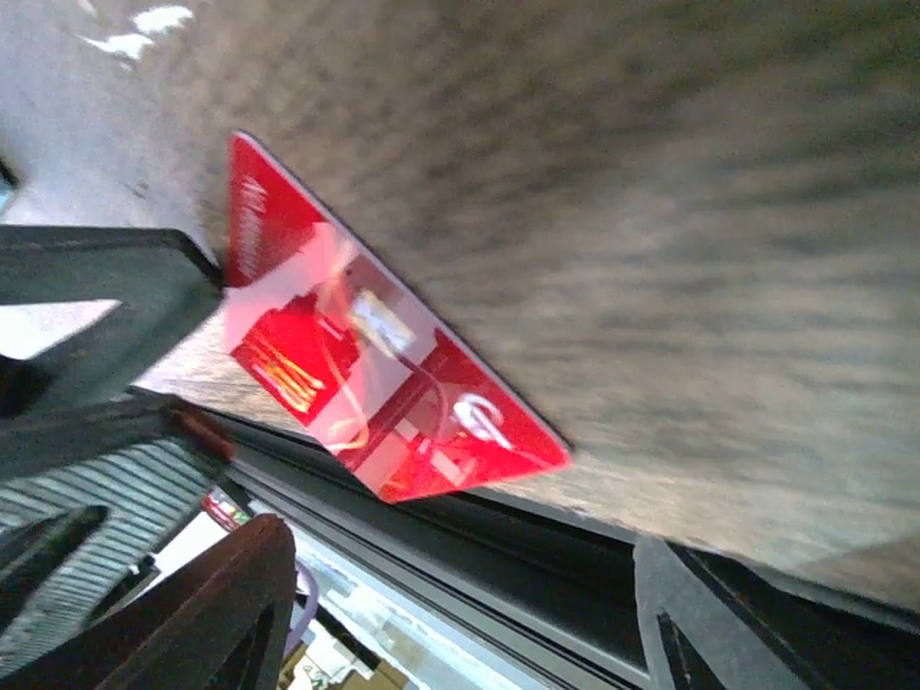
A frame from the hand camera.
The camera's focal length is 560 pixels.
Prompt: What is the Euclidean distance from the gripper fingertips to the red credit card at (327, 329)? Measure in inches.
Response: Approximately 1.7 inches

